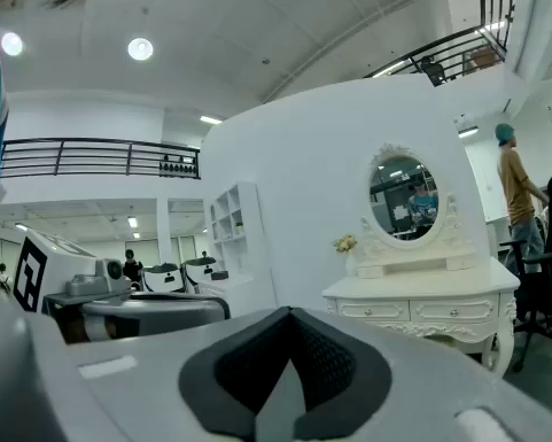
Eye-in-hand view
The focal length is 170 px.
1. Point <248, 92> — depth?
445 cm, roughly.
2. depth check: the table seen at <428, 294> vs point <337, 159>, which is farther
It would be point <337, 159>.
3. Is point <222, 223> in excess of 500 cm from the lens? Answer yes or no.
no
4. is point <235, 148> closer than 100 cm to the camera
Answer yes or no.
no
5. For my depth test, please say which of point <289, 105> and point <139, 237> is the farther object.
Point <139, 237>, by depth.
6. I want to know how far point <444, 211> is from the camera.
74 cm, roughly.
